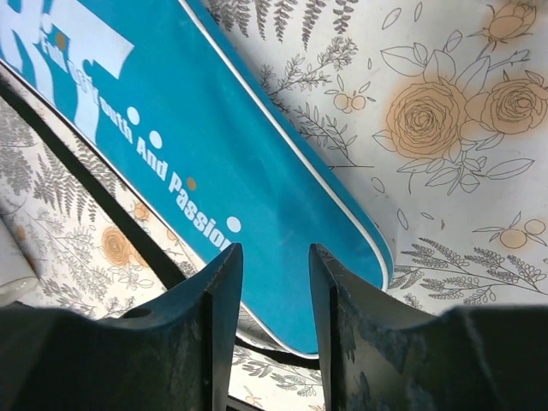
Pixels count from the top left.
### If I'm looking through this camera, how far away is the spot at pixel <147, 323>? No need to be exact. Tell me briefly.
The spot at pixel <147, 323> sits 6 centimetres from the camera.

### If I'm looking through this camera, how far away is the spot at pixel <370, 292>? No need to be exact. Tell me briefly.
The spot at pixel <370, 292> sits 9 centimetres from the camera.

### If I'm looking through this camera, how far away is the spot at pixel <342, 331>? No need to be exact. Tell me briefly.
The spot at pixel <342, 331> sits 8 centimetres from the camera.

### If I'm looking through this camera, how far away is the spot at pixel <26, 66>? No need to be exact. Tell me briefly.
The spot at pixel <26, 66> sits 30 centimetres from the camera.

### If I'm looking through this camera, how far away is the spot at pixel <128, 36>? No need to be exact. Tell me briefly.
The spot at pixel <128, 36> sits 21 centimetres from the camera.

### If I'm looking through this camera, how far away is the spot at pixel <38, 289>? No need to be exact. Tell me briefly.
The spot at pixel <38, 289> sits 41 centimetres from the camera.

